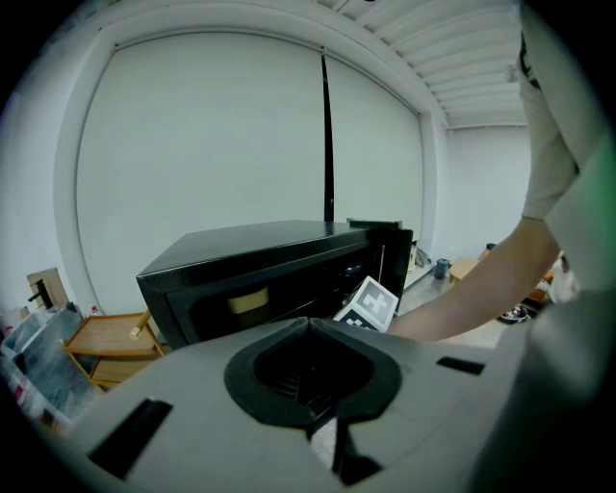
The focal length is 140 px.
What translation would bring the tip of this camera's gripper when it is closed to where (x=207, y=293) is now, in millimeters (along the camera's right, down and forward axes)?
(-100, -11, 5)

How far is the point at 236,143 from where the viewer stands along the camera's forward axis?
69.3 cm

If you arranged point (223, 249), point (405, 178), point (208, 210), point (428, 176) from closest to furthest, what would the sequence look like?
1. point (223, 249)
2. point (208, 210)
3. point (405, 178)
4. point (428, 176)

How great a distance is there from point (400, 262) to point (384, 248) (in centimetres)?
4.6

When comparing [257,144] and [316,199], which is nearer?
[257,144]

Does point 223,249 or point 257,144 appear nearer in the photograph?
point 223,249

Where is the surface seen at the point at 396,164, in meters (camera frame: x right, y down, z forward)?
(0.983, -0.915, 1.338)

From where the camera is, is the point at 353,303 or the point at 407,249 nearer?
the point at 353,303

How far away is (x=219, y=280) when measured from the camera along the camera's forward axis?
122 millimetres

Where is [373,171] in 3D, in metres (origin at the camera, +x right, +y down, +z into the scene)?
(0.623, -0.700, 1.203)

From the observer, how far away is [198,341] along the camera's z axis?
0.114 m

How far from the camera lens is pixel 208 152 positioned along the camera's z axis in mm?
634

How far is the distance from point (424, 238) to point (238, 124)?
2.541 metres

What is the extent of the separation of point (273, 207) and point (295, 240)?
0.780 m

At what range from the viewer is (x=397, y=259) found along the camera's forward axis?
10.86 inches

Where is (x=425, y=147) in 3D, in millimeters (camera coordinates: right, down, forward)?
(1748, -1461, 1539)

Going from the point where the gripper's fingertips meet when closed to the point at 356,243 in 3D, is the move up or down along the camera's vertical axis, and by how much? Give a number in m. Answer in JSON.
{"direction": "up", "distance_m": 0.059}

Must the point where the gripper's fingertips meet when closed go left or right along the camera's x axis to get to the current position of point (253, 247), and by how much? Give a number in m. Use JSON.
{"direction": "left", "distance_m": 0.066}

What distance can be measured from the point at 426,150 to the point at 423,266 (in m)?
1.687

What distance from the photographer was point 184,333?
103mm

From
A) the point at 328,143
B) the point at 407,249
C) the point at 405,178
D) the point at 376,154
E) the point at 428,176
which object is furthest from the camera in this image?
the point at 428,176

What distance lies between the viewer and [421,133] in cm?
151.7

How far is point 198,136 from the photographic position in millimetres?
580

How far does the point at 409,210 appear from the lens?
63.98 inches

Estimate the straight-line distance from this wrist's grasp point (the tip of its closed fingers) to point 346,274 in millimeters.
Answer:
232

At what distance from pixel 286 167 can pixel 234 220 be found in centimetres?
47.5

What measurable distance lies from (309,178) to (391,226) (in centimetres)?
84.1
